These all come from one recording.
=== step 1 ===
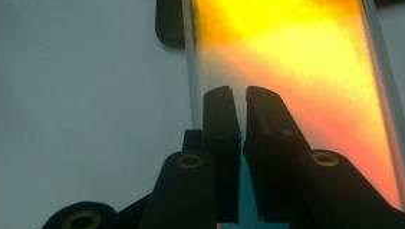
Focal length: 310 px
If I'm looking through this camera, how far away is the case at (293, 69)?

13.1 cm.

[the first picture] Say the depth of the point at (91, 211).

6.2 cm.

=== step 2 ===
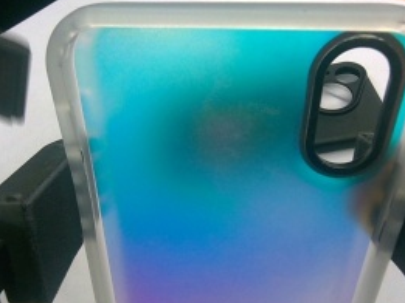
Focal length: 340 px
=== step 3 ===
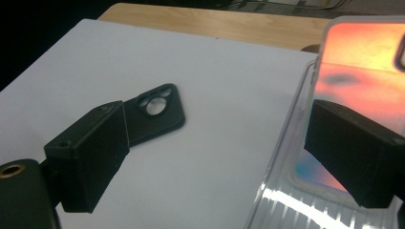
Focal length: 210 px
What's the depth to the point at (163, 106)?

29.7 cm.

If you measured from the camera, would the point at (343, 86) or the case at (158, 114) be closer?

The point at (343, 86).

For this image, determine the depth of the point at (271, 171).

21.0 cm.

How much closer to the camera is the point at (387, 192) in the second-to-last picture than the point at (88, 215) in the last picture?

16.8 cm.

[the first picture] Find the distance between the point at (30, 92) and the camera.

18.3 cm.

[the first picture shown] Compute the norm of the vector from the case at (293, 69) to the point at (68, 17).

14.3 cm.

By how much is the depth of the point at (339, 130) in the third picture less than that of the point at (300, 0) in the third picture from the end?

6.4 cm.

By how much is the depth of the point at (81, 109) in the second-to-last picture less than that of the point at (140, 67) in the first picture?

9.7 cm.

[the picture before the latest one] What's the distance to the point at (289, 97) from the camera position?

6.1 cm.

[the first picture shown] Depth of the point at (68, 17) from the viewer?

19.5 cm.

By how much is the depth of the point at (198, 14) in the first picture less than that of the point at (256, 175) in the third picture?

5.5 cm.

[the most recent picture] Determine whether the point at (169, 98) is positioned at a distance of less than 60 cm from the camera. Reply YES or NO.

YES.

